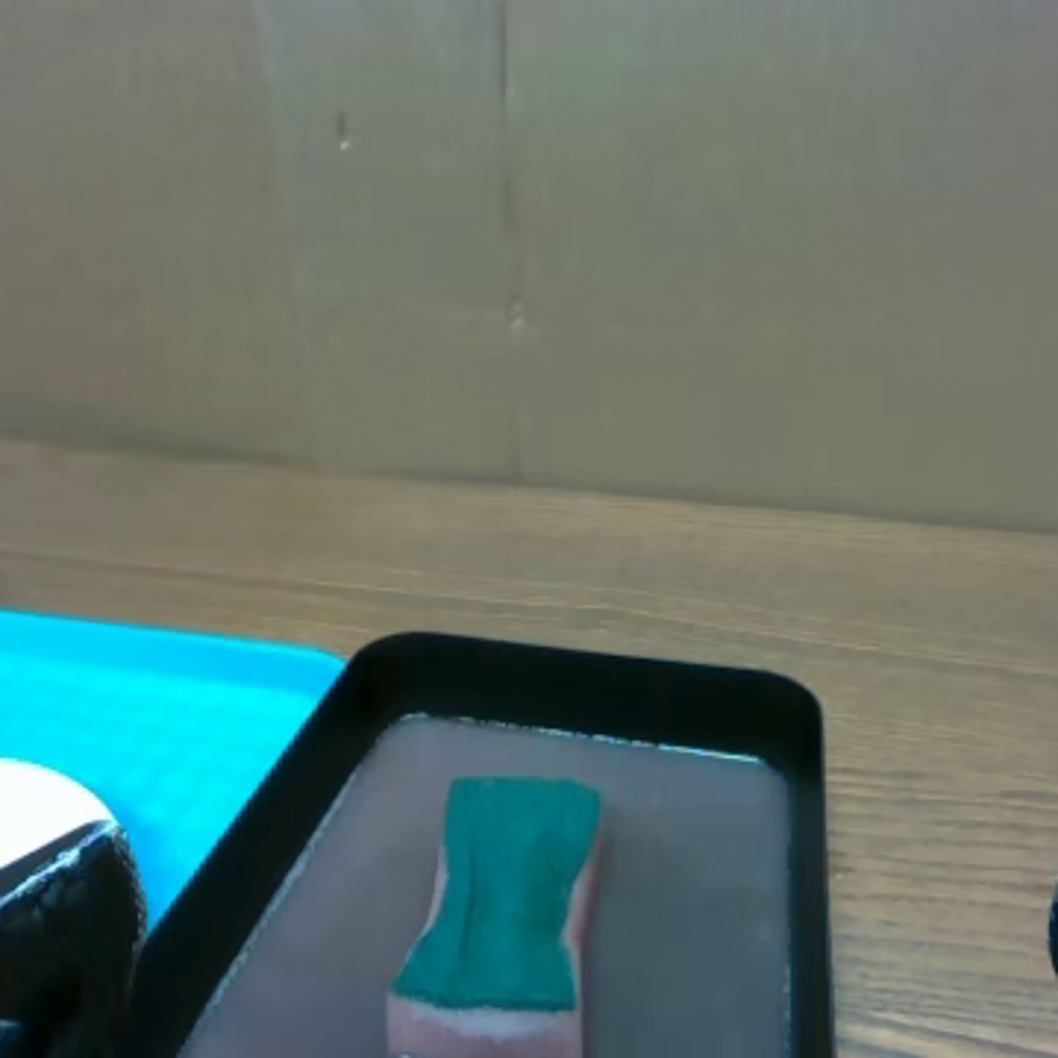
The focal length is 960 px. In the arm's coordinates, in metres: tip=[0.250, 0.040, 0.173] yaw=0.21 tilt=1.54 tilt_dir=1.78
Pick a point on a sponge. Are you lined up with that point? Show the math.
Sponge: at (486, 988)
Going straight down, the gripper lands: below the picture
Offset right in the picture ~ -0.027 m
Offset up in the picture ~ 0.108 m
Picture right, in the arm's axes = (cos(yaw), sin(yaw)) = (cos(0.21), sin(0.21)) = (0.978, 0.208)
Picture up, in the arm's axes = (-sin(yaw), cos(yaw)) = (-0.208, 0.978)
Move = offset right * picture right + offset up * picture up = -0.027 * (0.978, 0.208) + 0.108 * (-0.208, 0.978) = (-0.049, 0.100) m
Target = tip + move = (0.250, 0.040) + (-0.049, 0.100) = (0.201, 0.140) m
Distance to move = sqrt((-0.049)**2 + 0.100**2) = 0.111 m
Lined up (within 0.02 m)? 0.111 >= 0.02, so no
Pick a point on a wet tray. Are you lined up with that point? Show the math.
Wet tray: at (277, 950)
Going straight down, the gripper lands: below the picture
Offset right in the picture ~ -0.098 m
Offset up in the picture ~ 0.140 m
Picture right, in the arm's axes = (cos(yaw), sin(yaw)) = (cos(0.21), sin(0.21)) = (0.978, 0.208)
Picture up, in the arm's axes = (-sin(yaw), cos(yaw)) = (-0.208, 0.978)
Move = offset right * picture right + offset up * picture up = -0.098 * (0.978, 0.208) + 0.140 * (-0.208, 0.978) = (-0.125, 0.117) m
Target = tip + move = (0.250, 0.040) + (-0.125, 0.117) = (0.125, 0.157) m
Distance to move = sqrt((-0.125)**2 + 0.117**2) = 0.171 m
Lined up (within 0.02 m)? 0.171 >= 0.02, so no
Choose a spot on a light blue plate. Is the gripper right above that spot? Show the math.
Light blue plate: at (151, 709)
Going straight down, the gripper lands: below the picture
Offset right in the picture ~ -0.193 m
Offset up in the picture ~ 0.269 m
Picture right, in the arm's axes = (cos(yaw), sin(yaw)) = (cos(0.21), sin(0.21)) = (0.978, 0.208)
Picture up, in the arm's axes = (-sin(yaw), cos(yaw)) = (-0.208, 0.978)
Move = offset right * picture right + offset up * picture up = -0.193 * (0.978, 0.208) + 0.269 * (-0.208, 0.978) = (-0.245, 0.223) m
Target = tip + move = (0.250, 0.040) + (-0.245, 0.223) = (0.005, 0.263) m
Distance to move = sqrt((-0.245)**2 + 0.223**2) = 0.331 m
Lined up (within 0.02 m)? 0.331 >= 0.02, so no
